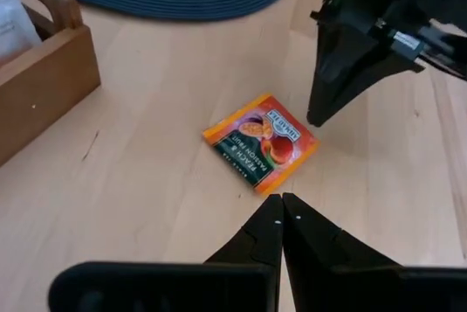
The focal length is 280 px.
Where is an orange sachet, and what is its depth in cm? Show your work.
Pixel: (264, 142)
Edge pixels: (235, 113), (292, 170)
Span in pixels = √((292 - 235)² + (170 - 113)²) = 81 px
True span ≈ 6.3 cm
Distance from the camera = focal length · true span / span in pixels = 280 · 6.3 / 81 = 21.8 cm
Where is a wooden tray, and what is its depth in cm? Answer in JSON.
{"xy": [26, 94], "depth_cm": 14.4}
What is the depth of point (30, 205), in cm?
15.3
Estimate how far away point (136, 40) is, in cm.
22.6
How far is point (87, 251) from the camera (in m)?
0.152
